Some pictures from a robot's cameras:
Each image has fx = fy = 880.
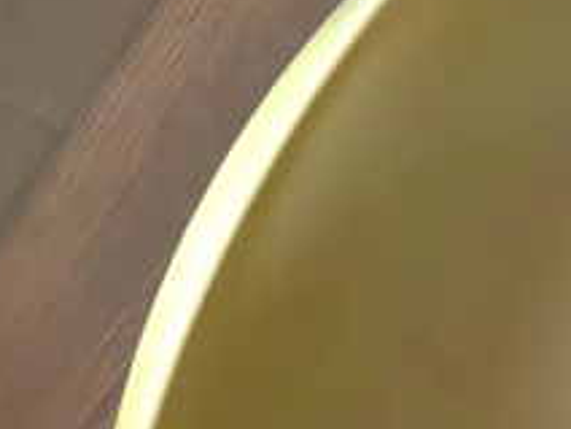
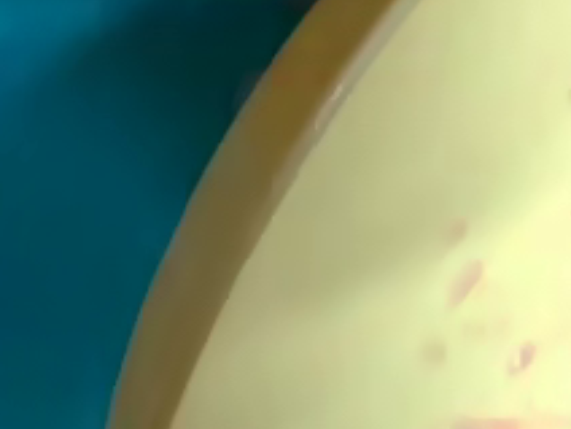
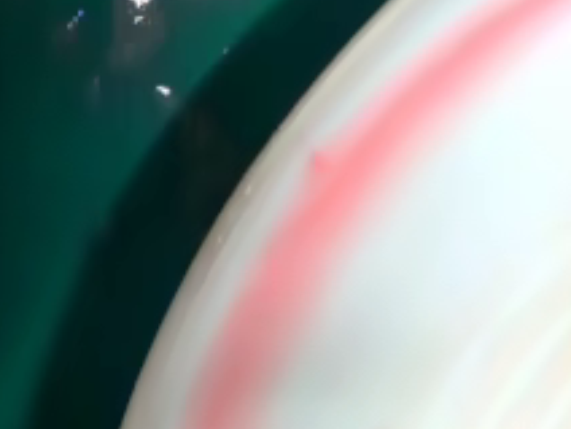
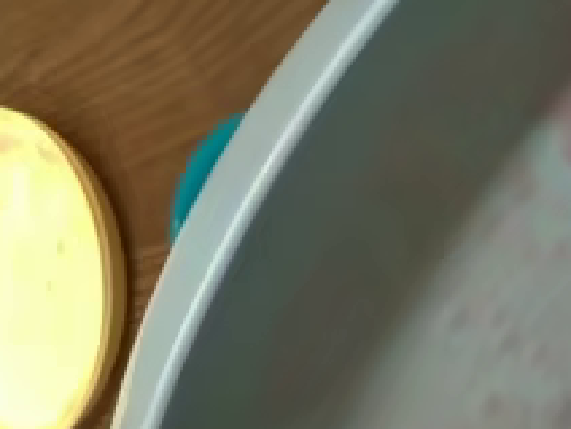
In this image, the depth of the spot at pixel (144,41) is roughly 40.9 centimetres.
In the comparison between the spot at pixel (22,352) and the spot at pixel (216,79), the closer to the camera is the spot at pixel (216,79).
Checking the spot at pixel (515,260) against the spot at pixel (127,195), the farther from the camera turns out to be the spot at pixel (127,195).
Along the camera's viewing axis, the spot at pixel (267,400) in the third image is 9.9 centimetres out.
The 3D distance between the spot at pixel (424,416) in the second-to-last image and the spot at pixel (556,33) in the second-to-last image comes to 4.5 centimetres.
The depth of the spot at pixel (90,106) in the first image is 53.2 centimetres.
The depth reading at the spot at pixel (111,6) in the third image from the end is 22.9 centimetres.
